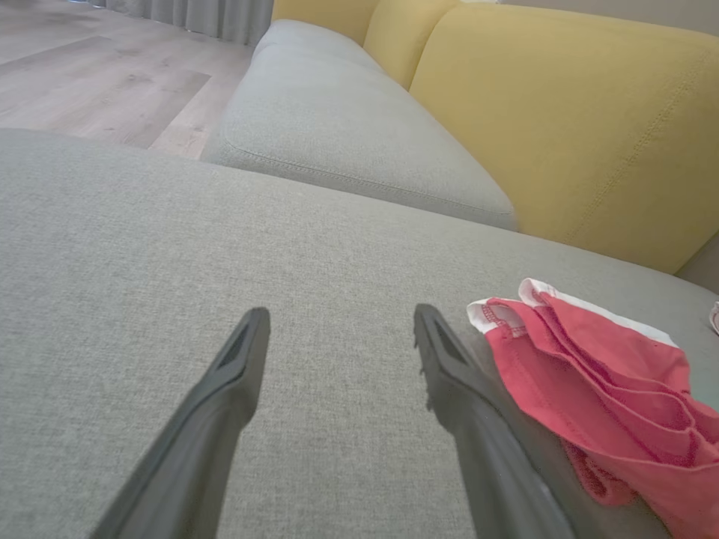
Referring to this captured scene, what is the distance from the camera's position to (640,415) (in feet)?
0.563

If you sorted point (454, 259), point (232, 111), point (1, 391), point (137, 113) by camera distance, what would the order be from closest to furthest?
point (1, 391), point (454, 259), point (232, 111), point (137, 113)

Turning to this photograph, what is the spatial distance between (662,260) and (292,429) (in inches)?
31.44

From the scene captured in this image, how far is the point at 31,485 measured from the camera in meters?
0.120

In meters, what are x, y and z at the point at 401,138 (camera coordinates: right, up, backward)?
(0.077, 0.245, -0.699)

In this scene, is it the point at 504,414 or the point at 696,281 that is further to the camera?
the point at 696,281

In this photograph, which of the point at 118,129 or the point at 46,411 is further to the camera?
the point at 118,129

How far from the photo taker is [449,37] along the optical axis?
1241 mm

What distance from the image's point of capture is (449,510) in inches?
6.40

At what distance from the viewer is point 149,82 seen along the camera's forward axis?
1.673m

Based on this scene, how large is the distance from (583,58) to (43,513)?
2.971 feet

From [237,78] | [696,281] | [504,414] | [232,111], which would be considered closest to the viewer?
[504,414]

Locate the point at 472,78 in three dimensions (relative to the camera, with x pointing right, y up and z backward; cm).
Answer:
(31.1, 52.7, -103.9)

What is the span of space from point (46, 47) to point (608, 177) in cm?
236.8

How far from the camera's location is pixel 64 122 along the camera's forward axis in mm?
1127

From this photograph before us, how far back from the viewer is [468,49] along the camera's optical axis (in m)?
1.093

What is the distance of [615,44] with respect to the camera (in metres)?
0.643

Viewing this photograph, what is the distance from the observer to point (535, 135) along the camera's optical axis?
75.7cm

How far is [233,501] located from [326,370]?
0.079m

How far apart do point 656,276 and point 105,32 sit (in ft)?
9.928

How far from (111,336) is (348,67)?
1252 millimetres

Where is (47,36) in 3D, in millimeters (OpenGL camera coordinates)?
(-1636, 1234, -1804)
